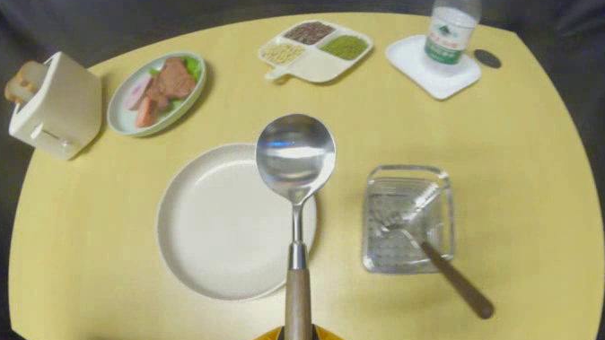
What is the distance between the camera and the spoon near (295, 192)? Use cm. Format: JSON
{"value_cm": 15.9}
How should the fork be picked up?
by its brown handle
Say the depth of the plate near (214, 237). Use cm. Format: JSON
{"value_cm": 34.6}
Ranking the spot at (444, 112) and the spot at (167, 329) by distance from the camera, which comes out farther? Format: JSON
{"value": "spot at (444, 112)"}
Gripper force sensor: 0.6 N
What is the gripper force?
0.6 N
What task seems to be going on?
moving a spoon while setting a table
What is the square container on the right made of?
clear glass or plastic
